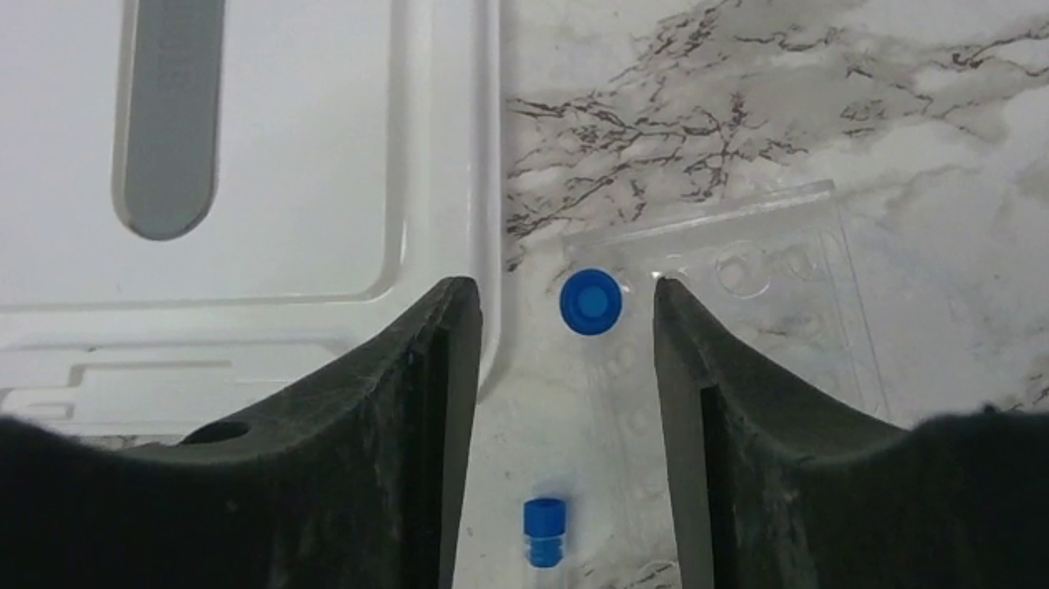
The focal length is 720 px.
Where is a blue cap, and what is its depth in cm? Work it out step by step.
Pixel: (593, 299)
Edges: (590, 269), (590, 334)
Size in the image = 334 − 269 = 65 px
Physical size ≈ 1.3 cm
Depth = focal length × physical size ÷ size in the image = 720 × 1.3 ÷ 65 = 14.4 cm
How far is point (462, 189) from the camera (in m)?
0.222
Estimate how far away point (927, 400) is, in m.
0.213
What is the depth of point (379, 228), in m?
0.224
